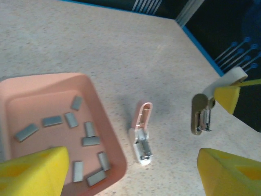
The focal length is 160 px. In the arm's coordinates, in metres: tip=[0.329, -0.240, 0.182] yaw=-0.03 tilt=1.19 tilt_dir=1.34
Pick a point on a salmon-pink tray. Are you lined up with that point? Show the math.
Salmon-pink tray: at (110, 135)
Going straight down, the gripper lands at: (76, 191)
Offset right in the picture ≈ 0.029 m
Offset up in the picture ≈ 0.075 m
Picture right, in the arm's axes = (cos(yaw), sin(yaw)) = (cos(-0.03), sin(-0.03)) = (1.000, -0.030)
Picture up, in the arm's axes = (-sin(yaw), cos(yaw)) = (0.030, 1.000)
Move = offset right × picture right + offset up × picture up = 0.029 × (1.000, -0.030) + 0.075 × (0.030, 1.000) = (0.031, 0.074) m
New position = tip + move = (0.329, -0.240) + (0.031, 0.074) = (0.360, -0.166) m
Distance to move = √(0.031² + 0.074²) = 0.080 m
Lined up (within 0.02 m)? 0.080 ≥ 0.02, so no
